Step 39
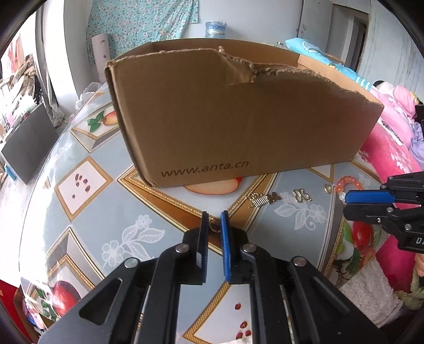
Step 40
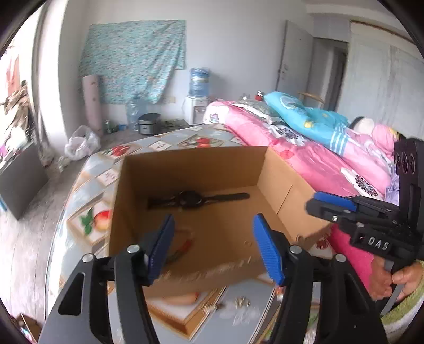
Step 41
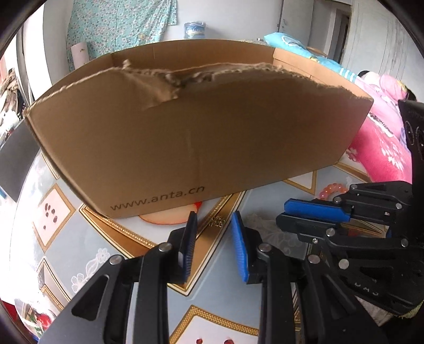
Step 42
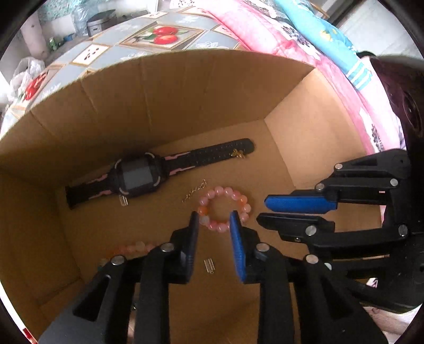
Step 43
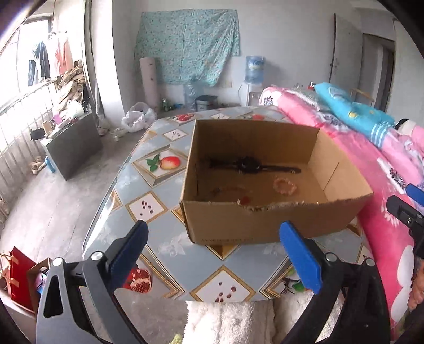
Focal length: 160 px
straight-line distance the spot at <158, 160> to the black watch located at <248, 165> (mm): 225
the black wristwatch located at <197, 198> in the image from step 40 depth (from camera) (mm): 332
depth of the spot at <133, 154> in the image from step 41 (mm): 79
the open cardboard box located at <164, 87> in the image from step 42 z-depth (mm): 89
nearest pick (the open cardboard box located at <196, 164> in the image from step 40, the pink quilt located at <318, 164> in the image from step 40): open cardboard box
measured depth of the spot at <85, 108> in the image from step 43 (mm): 1329
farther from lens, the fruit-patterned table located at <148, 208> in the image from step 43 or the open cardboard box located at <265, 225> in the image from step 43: fruit-patterned table
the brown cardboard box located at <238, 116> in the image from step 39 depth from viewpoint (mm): 102
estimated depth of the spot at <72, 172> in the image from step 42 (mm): 114
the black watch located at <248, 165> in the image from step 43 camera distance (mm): 361
